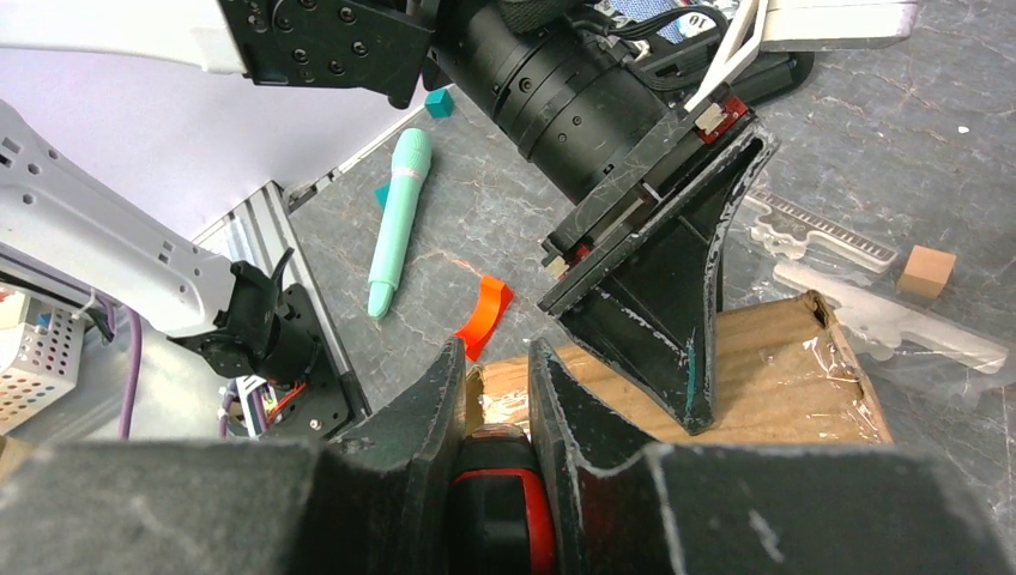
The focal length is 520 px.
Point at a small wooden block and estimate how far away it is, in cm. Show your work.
Position in the image: (929, 264)
Endpoints: (919, 294), (934, 249)
Size in the image = sqrt((934 - 919)^2 + (294 - 249)^2) = 47 px
Actual size ≈ 3.2 cm
Depth = focal length * actual size / size in the image = 520 * 3.2 / 47 = 35.4 cm
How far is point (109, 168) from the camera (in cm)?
62.5
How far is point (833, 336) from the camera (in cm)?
21.2
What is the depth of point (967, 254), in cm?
37.5
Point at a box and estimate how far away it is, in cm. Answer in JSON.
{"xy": [798, 398], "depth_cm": 21.4}
